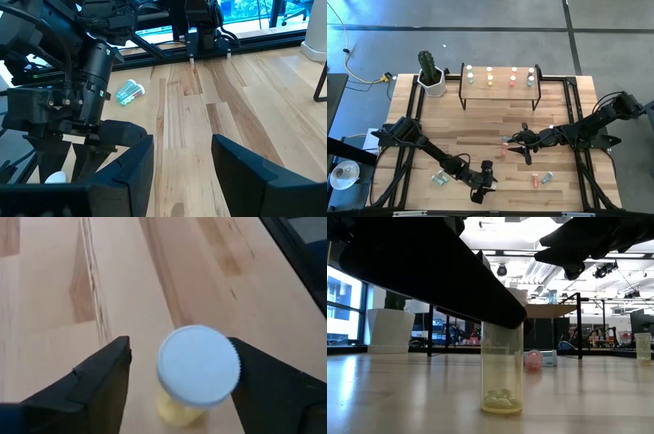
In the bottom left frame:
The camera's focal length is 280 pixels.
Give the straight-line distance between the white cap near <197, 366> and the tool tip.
Approximately 2.7 centimeters.

